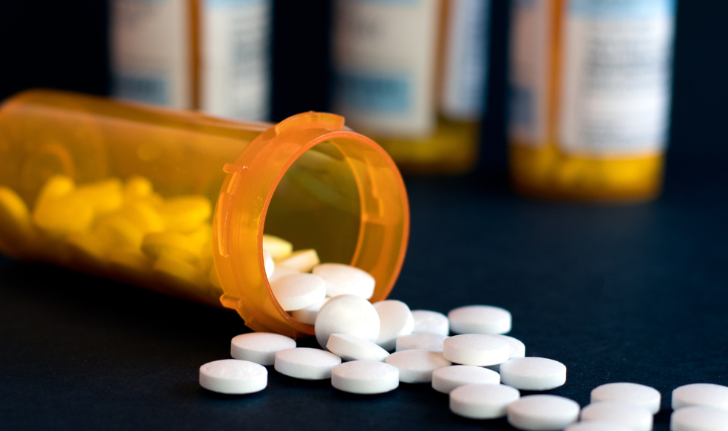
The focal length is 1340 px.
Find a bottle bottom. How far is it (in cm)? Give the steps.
Location: (584, 175)
Edge pixels: (511, 169), (661, 183)
Size in the image = √((661 − 511)² + (183 − 169)²) = 151 px
Actual size ≈ 3.4 cm
Depth = focal length × actual size ÷ size in the image = 1340 × 3.4 ÷ 151 = 30.2 cm
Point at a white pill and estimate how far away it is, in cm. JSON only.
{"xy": [233, 377], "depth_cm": 18.6}
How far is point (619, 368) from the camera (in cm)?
20.2
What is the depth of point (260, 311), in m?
0.202
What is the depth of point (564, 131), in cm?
29.3
